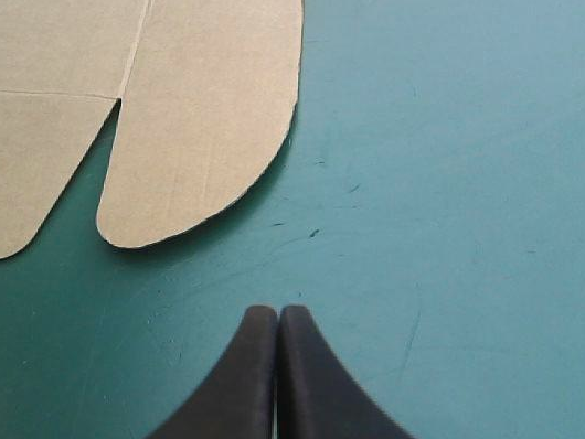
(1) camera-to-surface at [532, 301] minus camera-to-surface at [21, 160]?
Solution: around -3.9 cm
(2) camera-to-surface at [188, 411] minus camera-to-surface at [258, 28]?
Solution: around -23.8 cm
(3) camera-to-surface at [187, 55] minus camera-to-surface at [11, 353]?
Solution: around 7.2 cm
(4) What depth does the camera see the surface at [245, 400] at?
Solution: around 8.1 cm
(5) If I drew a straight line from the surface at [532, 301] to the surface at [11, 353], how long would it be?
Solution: around 22.3 cm
